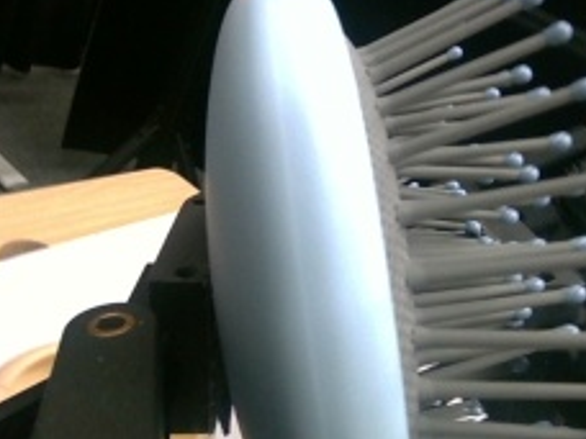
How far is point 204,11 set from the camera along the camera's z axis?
1.407 meters

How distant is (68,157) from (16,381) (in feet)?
5.753

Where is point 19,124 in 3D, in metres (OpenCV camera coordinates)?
(-0.930, -0.324, 1.872)

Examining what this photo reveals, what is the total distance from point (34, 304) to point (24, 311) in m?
0.010

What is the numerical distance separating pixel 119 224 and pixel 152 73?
1137mm

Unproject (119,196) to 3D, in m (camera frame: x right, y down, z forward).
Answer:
(-0.181, -0.024, 0.579)

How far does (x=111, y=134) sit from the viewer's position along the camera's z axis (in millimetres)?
1663

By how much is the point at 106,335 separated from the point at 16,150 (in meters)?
1.895

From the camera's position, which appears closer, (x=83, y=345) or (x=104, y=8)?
(x=83, y=345)

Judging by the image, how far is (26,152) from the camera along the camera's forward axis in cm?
176.3

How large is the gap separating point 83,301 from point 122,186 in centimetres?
21.5

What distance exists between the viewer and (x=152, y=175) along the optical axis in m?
0.646

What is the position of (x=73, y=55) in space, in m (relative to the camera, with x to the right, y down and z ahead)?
(-0.937, -0.702, 2.341)

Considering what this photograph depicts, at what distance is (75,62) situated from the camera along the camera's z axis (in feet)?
7.783

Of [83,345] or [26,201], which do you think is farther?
[26,201]

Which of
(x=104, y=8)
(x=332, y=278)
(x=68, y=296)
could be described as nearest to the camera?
(x=332, y=278)

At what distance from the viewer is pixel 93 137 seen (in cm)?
166.0

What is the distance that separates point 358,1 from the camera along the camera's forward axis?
1395mm

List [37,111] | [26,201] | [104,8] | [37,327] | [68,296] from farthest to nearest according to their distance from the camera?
[37,111]
[104,8]
[26,201]
[68,296]
[37,327]

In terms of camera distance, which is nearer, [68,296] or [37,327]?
[37,327]

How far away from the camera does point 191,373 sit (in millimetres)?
79

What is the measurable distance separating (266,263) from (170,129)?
1525 millimetres

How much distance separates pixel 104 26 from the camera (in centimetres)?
150.6
